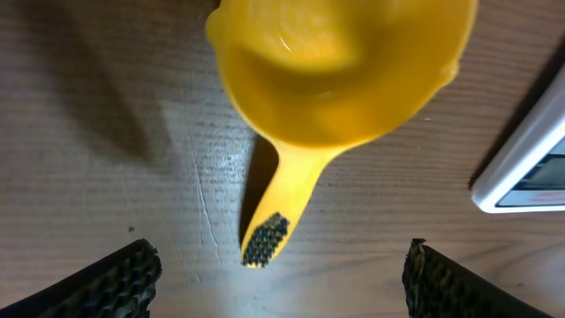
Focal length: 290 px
Vertical direction of the yellow scoop at pixel x=334, y=65 from the white scale at pixel x=518, y=185 in the frame: up
Left/right direction to push the yellow scoop at pixel x=334, y=65 to the white scale at pixel x=518, y=185: right.
